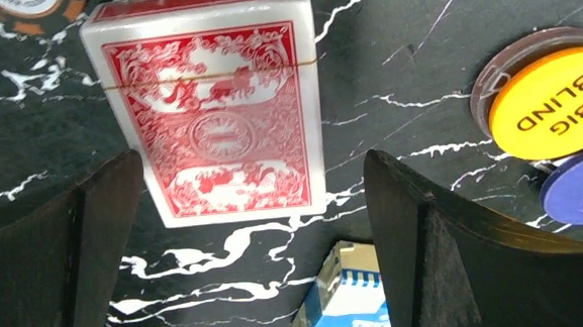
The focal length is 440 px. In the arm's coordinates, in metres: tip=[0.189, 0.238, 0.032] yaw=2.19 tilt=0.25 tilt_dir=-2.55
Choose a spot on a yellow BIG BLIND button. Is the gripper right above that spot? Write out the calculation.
Yellow BIG BLIND button: at (565, 101)
Going straight down, the gripper lands at: (249, 153)
Gap right in the image ≈ 0.109 m
Gap up in the image ≈ 0.015 m
Image right, in the arm's axes = (cos(yaw), sin(yaw)) = (cos(2.19), sin(2.19)) = (-0.580, 0.814)
Image up, in the arm's axes = (-sin(yaw), cos(yaw)) = (-0.814, -0.580)
Move = gap right × image right + gap up × image up = 0.109 × (-0.580, 0.814) + 0.015 × (-0.814, -0.580) = (-0.075, 0.080) m
Goal = tip + move = (0.189, 0.238) + (-0.075, 0.080) = (0.114, 0.318) m
Distance to move = √((-0.075)² + 0.080²) = 0.110 m
Lined up (within 0.02 m)? 0.110 ≥ 0.02, so no
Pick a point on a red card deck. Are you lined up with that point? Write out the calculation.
Red card deck: at (204, 56)
Going straight down, the gripper lands at: (249, 153)
Gap right in the image ≈ -0.012 m
Gap up in the image ≈ 0.040 m
Image right, in the arm's axes = (cos(yaw), sin(yaw)) = (cos(2.19), sin(2.19)) = (-0.580, 0.814)
Image up, in the arm's axes = (-sin(yaw), cos(yaw)) = (-0.814, -0.580)
Move = gap right × image right + gap up × image up = -0.012 × (-0.580, 0.814) + 0.040 × (-0.814, -0.580) = (-0.026, -0.033) m
Goal = tip + move = (0.189, 0.238) + (-0.026, -0.033) = (0.163, 0.205) m
Distance to move = √((-0.026)² + (-0.033)²) = 0.042 m
Lined up (within 0.02 m)? 0.042 ≥ 0.02, so no
